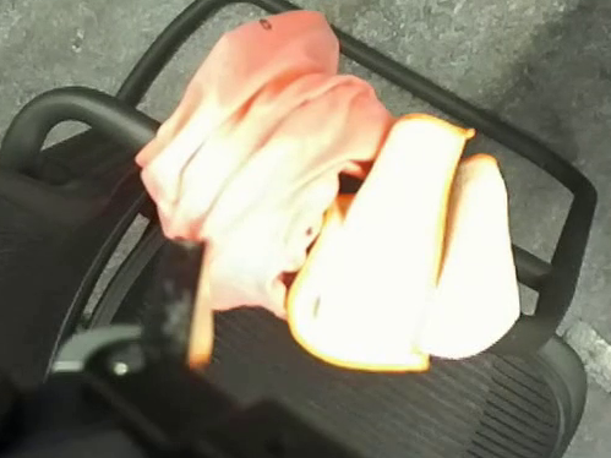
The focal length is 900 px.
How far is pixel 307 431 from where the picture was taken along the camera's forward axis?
96 mm

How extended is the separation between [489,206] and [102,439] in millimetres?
530

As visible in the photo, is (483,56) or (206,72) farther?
(483,56)

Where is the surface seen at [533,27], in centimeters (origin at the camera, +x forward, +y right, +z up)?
(113.7, 28.9, 25.7)

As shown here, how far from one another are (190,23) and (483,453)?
0.685 metres

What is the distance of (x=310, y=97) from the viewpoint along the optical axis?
1.907 feet

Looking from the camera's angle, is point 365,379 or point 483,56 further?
point 483,56

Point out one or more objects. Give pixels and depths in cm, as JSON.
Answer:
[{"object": "coral shirt", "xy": [268, 145], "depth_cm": 55.0}]

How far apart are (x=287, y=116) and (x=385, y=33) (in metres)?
0.651

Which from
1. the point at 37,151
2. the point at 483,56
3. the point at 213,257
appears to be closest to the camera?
the point at 213,257

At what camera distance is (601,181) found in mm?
1175

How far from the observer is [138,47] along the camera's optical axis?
1.269 m

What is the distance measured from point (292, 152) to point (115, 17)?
0.803 m

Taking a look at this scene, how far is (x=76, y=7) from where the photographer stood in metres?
1.279

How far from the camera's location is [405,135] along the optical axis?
58.4 centimetres

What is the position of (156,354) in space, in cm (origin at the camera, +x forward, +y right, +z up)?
(11.9, -2.0, -1.6)

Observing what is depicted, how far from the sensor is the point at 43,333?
0.804 metres

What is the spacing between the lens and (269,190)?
0.545 m
